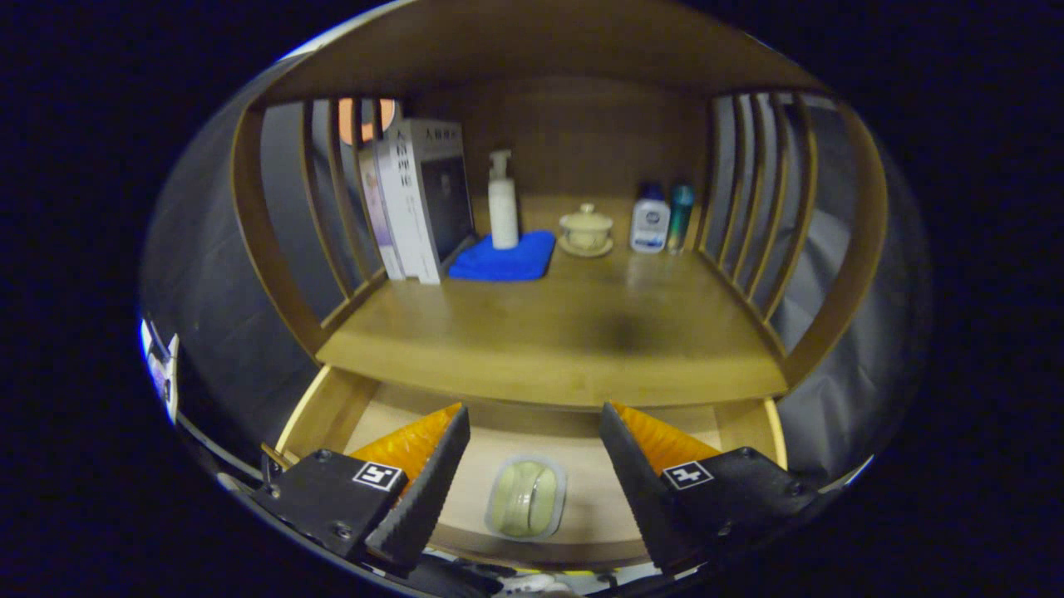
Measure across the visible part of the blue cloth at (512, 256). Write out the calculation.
Real span ≈ 14.4 cm
Edges: (454, 261), (551, 254)
Apparent span = √((551 - 454)² + (261 - 254)²) = 97 px
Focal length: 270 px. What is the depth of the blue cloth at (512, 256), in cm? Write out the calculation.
Distance = focal length · real span / apparent span = 270 · 14.4 / 97 = 40.1 cm
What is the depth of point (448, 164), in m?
0.33
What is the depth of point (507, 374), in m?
0.22
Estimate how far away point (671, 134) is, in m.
0.31
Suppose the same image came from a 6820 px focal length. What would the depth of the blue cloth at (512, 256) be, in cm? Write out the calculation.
Distance = focal length · real span / apparent span = 6820 · 14.4 / 97 = 1012.5 cm
